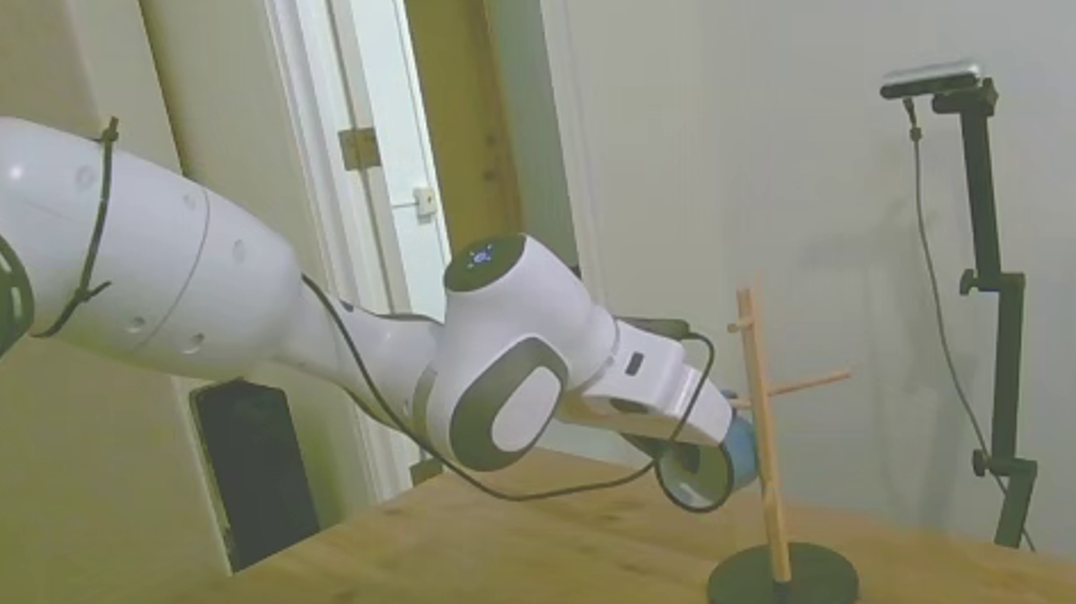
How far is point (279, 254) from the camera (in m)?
0.527
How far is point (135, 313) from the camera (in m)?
0.469
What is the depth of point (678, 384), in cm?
75.1
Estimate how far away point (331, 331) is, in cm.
67.7
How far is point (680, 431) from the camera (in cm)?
78.9
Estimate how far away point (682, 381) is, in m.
0.751
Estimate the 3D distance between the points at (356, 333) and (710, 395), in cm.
29.2
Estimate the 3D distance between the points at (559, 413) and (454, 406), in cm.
23.2
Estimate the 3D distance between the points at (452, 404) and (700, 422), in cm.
21.5
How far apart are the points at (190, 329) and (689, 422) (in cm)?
39.3
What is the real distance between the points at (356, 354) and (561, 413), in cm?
23.0
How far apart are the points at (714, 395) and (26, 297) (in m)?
0.500
